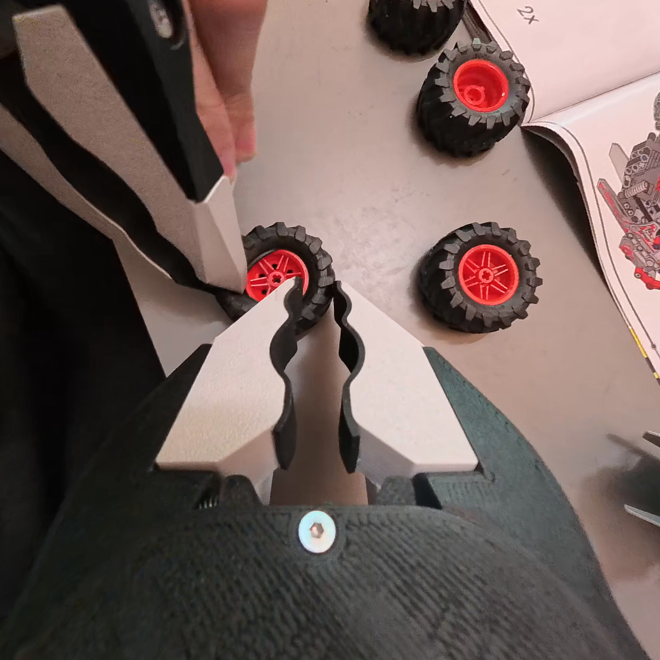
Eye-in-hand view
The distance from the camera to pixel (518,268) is 16 cm.
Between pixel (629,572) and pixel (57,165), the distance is 31 cm.
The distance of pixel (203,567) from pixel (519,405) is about 18 cm.
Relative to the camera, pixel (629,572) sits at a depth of 18 cm.
